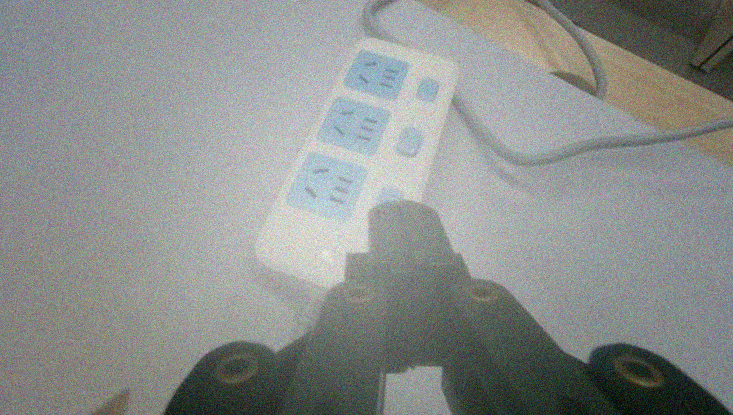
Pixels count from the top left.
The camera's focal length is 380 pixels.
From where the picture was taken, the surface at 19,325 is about 18.6 centimeters away.
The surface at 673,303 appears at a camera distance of 21.3 centimeters.
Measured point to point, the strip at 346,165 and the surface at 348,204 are 2.4 centimeters apart.
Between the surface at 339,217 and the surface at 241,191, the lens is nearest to the surface at 339,217.
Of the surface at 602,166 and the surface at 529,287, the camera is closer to the surface at 529,287.
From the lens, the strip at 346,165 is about 20.4 centimeters away.
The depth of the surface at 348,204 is 19.3 centimeters.
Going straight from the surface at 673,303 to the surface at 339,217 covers 19.6 centimeters.
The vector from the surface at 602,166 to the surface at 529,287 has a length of 10.6 centimeters.
